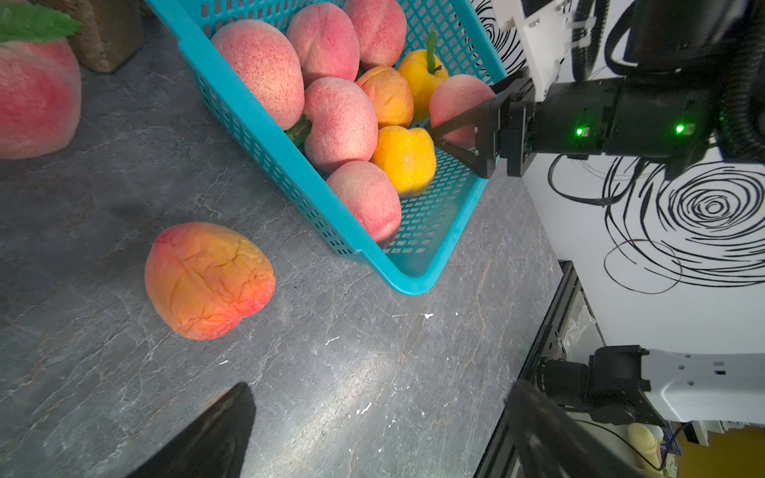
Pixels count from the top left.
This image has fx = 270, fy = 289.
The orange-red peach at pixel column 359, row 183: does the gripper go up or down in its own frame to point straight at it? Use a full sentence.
For pointing at the orange-red peach at pixel column 359, row 183, the required vertical shift in the gripper's frame is up.
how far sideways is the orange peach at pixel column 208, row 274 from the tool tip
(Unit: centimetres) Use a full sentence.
The lateral shift required before the jaws line up with the orange peach at pixel column 208, row 274 is 10.0 cm to the left.
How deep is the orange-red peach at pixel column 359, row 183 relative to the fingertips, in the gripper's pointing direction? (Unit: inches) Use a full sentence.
The gripper's remaining advance to be level with the orange-red peach at pixel column 359, row 183 is 6.1 in.
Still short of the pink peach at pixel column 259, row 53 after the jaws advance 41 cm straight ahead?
No.
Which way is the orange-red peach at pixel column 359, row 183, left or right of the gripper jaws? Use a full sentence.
To reach the orange-red peach at pixel column 359, row 183, the hand has to go left.
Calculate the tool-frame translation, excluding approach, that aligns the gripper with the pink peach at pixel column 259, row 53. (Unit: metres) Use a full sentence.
The in-plane displacement from the gripper axis to the pink peach at pixel column 259, row 53 amounts to 0.085 m to the left and 0.114 m up.
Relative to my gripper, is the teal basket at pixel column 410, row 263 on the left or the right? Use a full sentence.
The side of the gripper that the teal basket at pixel column 410, row 263 is on is the right.
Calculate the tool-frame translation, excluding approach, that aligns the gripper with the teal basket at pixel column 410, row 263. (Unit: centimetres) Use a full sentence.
Aligning the claw with the teal basket at pixel column 410, row 263 in the gripper's frame takes 2.5 cm to the right and 2.6 cm down.
